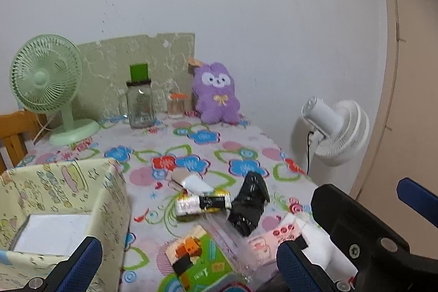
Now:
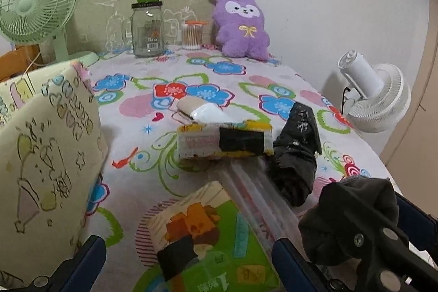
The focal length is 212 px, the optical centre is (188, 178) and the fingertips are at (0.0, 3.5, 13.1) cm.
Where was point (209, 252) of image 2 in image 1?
[197, 259]
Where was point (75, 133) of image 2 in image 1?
[119, 206]
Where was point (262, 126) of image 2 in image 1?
[224, 192]
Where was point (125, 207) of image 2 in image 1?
[147, 245]
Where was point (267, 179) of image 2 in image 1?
[229, 221]
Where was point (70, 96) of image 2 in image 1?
[115, 185]
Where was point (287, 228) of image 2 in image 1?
[240, 247]
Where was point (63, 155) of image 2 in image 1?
[115, 220]
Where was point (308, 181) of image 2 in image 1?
[253, 221]
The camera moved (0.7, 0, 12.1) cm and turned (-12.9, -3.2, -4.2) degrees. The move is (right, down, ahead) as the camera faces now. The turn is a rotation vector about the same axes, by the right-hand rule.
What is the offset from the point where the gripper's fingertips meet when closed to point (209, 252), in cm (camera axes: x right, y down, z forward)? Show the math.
In image 1: (197, 259)
Lens distortion: too large to triangulate
Depth ≈ 10.2 cm
Right of the camera ≈ 1.1 cm
Down from the camera ≈ 3.7 cm
Offset = (right, down, depth) − fingertips = (1.1, 3.7, 10.2) − (0.0, 3.5, 13.1) = (1.1, 0.2, -2.9) cm
Between the fingers? maybe
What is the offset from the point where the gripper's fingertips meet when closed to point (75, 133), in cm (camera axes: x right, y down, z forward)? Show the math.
In image 1: (119, 206)
Lens distortion: too large to triangulate
Depth ≈ 12.8 cm
Right of the camera ≈ -7.7 cm
Down from the camera ≈ -3.1 cm
Offset = (right, down, depth) − fingertips = (-7.7, -3.1, 12.8) − (0.0, 3.5, 13.1) = (-7.7, -6.6, -0.3) cm
Between the fingers? no
